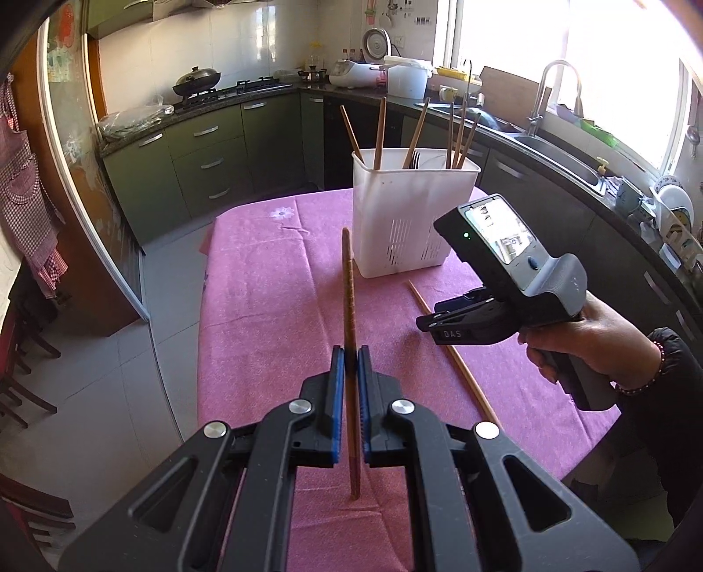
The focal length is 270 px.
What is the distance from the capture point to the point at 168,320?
3.683 ft

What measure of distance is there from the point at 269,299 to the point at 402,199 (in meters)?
0.20

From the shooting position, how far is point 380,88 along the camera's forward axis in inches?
48.12

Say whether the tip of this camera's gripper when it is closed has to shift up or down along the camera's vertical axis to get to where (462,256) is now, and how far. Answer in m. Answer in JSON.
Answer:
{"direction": "up", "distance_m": 0.059}

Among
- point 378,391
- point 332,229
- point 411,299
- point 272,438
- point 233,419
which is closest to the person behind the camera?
point 272,438

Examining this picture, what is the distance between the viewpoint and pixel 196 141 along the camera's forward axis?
1.20 metres

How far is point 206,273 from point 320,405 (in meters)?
0.34

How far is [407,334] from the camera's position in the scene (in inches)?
11.96

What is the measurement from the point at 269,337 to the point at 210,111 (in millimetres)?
1501

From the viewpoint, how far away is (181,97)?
1.24 meters

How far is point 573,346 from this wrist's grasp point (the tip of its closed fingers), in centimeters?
15.1

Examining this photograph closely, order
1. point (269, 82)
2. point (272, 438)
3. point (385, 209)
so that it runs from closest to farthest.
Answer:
point (272, 438) → point (385, 209) → point (269, 82)

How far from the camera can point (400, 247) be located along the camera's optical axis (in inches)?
12.87

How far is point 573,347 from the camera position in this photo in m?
0.13

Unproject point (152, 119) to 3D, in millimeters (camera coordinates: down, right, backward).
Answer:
(-952, -1113, -997)

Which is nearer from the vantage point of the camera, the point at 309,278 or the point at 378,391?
the point at 378,391

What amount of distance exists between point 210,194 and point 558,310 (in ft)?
5.94

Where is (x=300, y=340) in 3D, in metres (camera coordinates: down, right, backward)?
(0.058, -0.054, -0.295)

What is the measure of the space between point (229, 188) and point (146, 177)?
57.0 cm

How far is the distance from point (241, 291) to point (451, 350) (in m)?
0.27

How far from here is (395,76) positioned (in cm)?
98.5

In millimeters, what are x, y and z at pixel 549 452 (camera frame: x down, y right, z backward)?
(184, 225, -196)

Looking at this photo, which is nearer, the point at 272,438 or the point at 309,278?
the point at 272,438

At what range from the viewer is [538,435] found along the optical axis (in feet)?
0.70

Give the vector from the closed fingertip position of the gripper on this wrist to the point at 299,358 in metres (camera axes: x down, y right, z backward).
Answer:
(0.041, -0.053, -0.150)

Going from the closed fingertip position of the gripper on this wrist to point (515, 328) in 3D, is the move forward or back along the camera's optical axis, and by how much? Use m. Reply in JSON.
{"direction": "forward", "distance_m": 0.034}

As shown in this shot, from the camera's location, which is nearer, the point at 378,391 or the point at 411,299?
the point at 378,391
